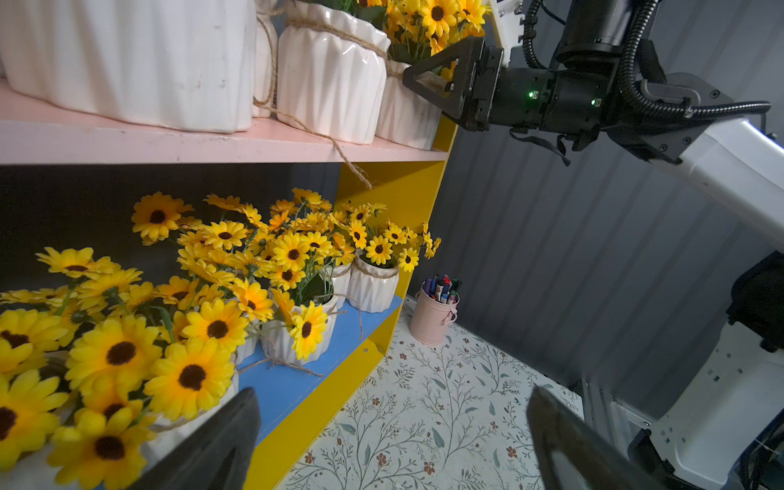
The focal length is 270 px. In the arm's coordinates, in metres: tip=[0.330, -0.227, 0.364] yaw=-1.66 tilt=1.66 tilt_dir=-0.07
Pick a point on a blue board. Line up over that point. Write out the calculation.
Blue board: pixel (281, 385)
Going straight down, the gripper lands: below the picture
Error right in the picture: about -0.083 m
Error up in the picture: about 0.169 m
Picture right, in the arm's axes = (cos(yaw), sin(yaw)) = (cos(-1.66), sin(-1.66)) = (-0.089, -0.996)
Picture up, in the arm's axes = (-sin(yaw), cos(yaw)) = (0.996, -0.089)
Move = error right * picture right + error up * picture up = -0.083 * (-0.089, -0.996) + 0.169 * (0.996, -0.089) = (0.176, 0.068) m
Goal = tip + move = (0.330, -0.227) + (0.176, 0.068) = (0.506, -0.159) m
Length of the move = sqrt(0.176^2 + 0.068^2) = 0.189 m
Lined up to begin with (within 0.02 m)? 0.189 >= 0.02, so no
